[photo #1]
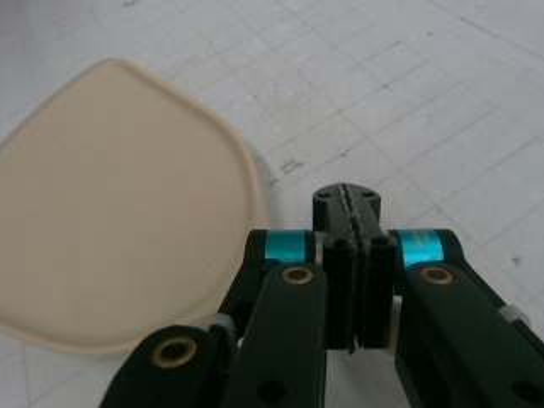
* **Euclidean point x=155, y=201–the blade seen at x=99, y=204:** 0.026 metres
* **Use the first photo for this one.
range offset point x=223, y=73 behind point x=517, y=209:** 0.075 metres
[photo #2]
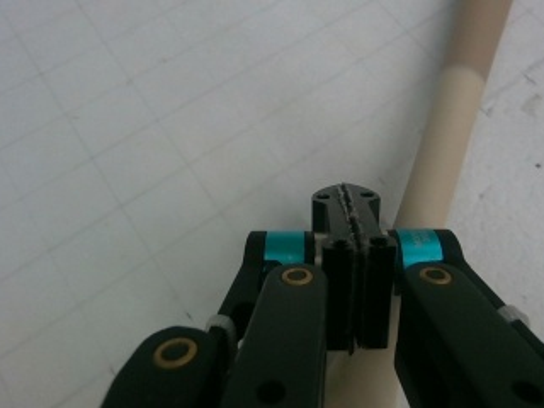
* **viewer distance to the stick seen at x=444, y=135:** 0.115 metres
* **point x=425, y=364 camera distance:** 0.059 metres
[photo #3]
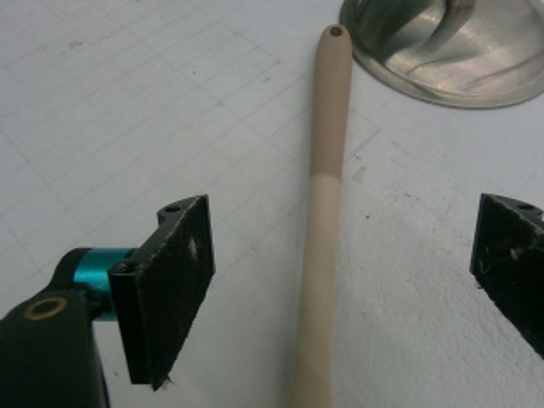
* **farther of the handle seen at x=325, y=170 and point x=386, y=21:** Point x=386, y=21
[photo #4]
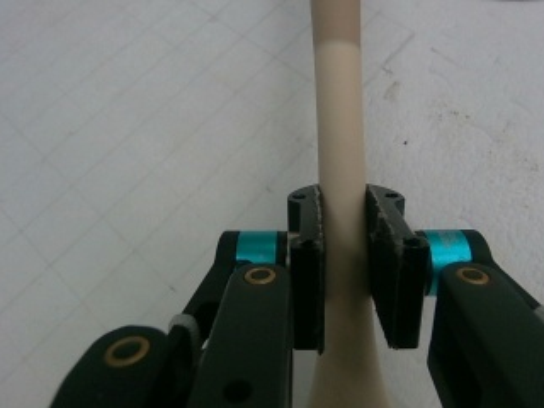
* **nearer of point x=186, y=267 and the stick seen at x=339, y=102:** The stick seen at x=339, y=102
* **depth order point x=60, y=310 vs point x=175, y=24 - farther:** Point x=175, y=24
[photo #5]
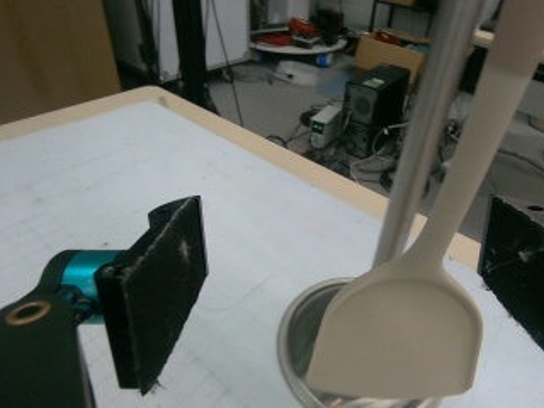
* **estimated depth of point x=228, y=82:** 2.516 metres
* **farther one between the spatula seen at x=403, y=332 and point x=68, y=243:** Point x=68, y=243
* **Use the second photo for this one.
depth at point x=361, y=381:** 0.082 metres
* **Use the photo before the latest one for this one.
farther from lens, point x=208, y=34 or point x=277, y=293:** Point x=208, y=34
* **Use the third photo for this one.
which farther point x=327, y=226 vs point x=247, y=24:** Point x=247, y=24
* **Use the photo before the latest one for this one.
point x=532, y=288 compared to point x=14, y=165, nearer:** Point x=532, y=288
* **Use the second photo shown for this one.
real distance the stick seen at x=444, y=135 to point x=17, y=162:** 0.137 metres
